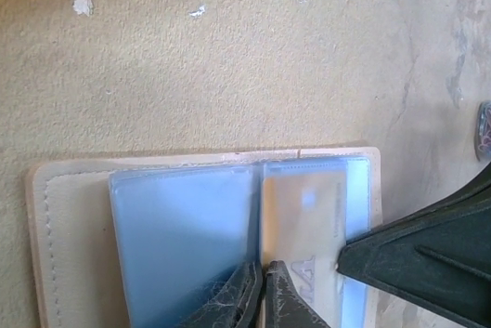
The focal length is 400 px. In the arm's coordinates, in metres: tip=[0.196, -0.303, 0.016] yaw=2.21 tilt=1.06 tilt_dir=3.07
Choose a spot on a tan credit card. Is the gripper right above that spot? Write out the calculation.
Tan credit card: pixel (303, 208)
Going straight down, the gripper lands at: (246, 266)
Gap right in the image ~ 0.022 m
Gap up in the image ~ 0.021 m
Image right, in the arm's axes = (cos(yaw), sin(yaw)) = (cos(2.21), sin(2.21)) = (-0.597, 0.803)
Image up, in the arm's axes = (-sin(yaw), cos(yaw)) = (-0.803, -0.597)
Move = gap right * image right + gap up * image up = 0.022 * (-0.597, 0.803) + 0.021 * (-0.803, -0.597) = (-0.030, 0.005) m
Target = tip + move = (0.196, -0.303) + (-0.030, 0.005) = (0.166, -0.298) m
Length of the move = sqrt((-0.030)**2 + 0.005**2) = 0.030 m
Lined up (within 0.02 m)? 0.030 >= 0.02, so no
